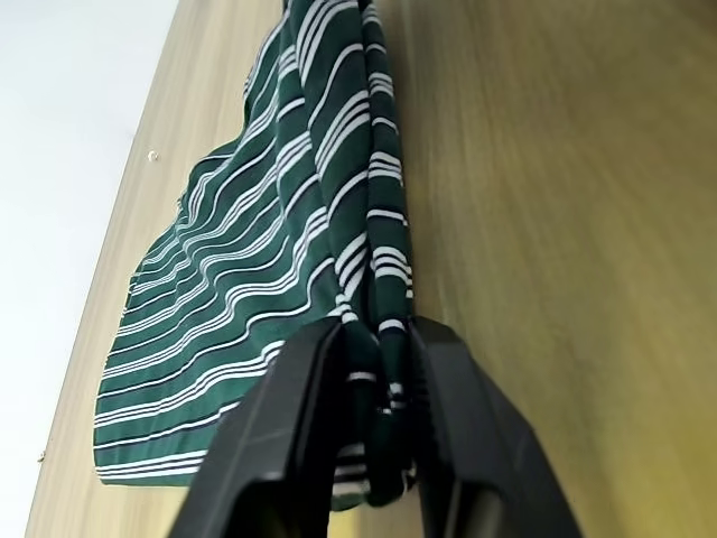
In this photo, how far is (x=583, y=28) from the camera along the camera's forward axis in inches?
3.66

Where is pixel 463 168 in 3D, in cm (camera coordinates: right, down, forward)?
(3.2, -3.9, 10.8)

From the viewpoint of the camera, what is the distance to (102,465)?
0.732 feet

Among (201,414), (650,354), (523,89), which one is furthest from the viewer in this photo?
(201,414)

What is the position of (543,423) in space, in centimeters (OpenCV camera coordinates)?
(4.1, 3.0, 7.7)

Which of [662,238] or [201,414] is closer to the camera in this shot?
[662,238]

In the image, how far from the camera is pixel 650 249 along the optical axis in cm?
7.1

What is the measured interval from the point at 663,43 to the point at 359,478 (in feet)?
0.41

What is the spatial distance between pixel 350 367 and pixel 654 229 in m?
0.07

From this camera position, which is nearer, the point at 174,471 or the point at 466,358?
the point at 466,358

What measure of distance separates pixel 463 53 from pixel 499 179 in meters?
0.06

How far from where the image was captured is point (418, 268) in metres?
0.11

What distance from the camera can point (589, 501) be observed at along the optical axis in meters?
0.07

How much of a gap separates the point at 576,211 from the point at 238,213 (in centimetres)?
15.2

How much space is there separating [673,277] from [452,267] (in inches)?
1.95

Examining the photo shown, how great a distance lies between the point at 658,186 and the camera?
72 mm

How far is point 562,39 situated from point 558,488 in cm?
11.5

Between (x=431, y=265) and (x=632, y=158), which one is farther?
(x=431, y=265)

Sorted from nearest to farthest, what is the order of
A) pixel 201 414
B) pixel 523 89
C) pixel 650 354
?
pixel 650 354, pixel 523 89, pixel 201 414

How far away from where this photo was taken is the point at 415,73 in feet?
0.44

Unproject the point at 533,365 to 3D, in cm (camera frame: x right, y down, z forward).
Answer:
(4.1, 1.8, 8.1)

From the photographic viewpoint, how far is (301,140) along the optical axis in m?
0.12

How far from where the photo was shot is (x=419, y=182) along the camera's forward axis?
118mm
